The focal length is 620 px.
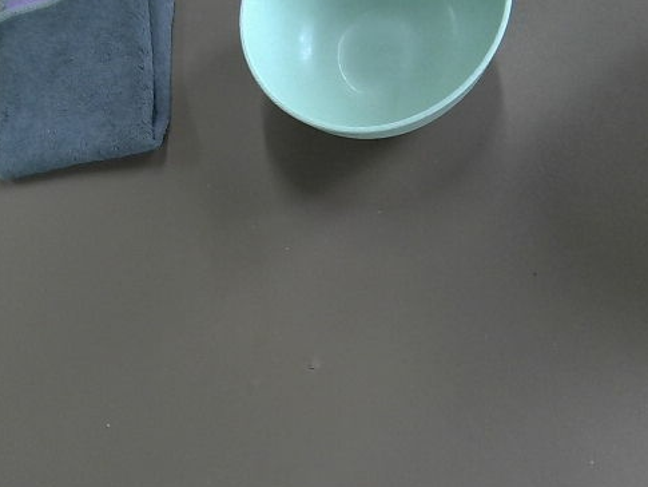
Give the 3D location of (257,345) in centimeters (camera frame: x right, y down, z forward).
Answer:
(-3.8, 5.8, 34.7)

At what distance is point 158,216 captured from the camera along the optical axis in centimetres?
37.6

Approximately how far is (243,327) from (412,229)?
11.0 centimetres

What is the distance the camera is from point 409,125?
0.294 meters

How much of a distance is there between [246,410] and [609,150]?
0.777 ft

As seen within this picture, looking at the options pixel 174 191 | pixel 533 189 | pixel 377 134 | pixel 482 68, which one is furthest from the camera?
pixel 174 191

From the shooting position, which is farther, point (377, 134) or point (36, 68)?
point (36, 68)

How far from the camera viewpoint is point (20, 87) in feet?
1.331

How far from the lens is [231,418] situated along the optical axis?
0.344m

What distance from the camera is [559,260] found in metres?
0.316

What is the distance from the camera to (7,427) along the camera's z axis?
0.378 m

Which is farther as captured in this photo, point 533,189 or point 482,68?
point 533,189

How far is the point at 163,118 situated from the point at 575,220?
244 millimetres

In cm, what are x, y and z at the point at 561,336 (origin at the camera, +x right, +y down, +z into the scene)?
(11.8, 4.6, 31.0)

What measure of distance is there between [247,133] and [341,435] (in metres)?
0.182

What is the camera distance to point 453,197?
1.096 ft

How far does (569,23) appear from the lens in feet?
1.094

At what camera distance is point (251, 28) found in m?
0.319

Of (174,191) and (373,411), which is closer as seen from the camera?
(373,411)

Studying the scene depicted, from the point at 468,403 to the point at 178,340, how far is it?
0.546 feet

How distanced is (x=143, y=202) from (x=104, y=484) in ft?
0.550

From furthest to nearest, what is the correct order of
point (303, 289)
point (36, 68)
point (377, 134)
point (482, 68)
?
point (36, 68) → point (303, 289) → point (377, 134) → point (482, 68)

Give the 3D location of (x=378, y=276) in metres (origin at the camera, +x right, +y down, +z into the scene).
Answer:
(0.030, 0.018, 0.337)
